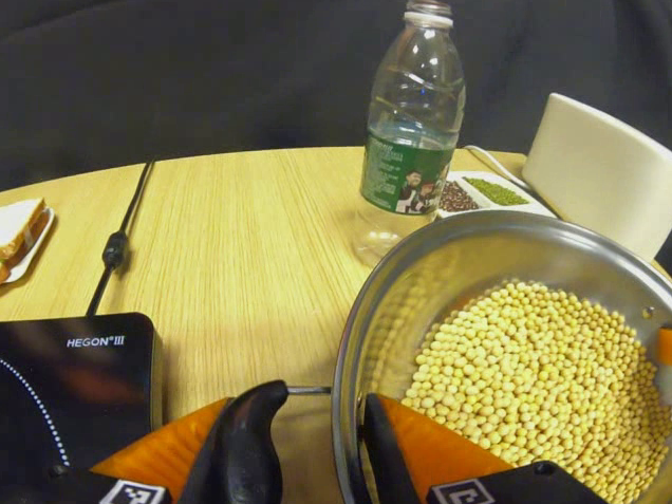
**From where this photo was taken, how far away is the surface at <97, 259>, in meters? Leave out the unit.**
0.240

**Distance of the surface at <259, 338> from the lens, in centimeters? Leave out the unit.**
20.3

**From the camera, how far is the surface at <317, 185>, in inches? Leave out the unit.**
14.7

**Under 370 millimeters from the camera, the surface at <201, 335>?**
yes

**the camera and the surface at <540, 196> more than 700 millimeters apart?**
no

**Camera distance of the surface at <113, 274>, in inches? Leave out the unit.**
9.1

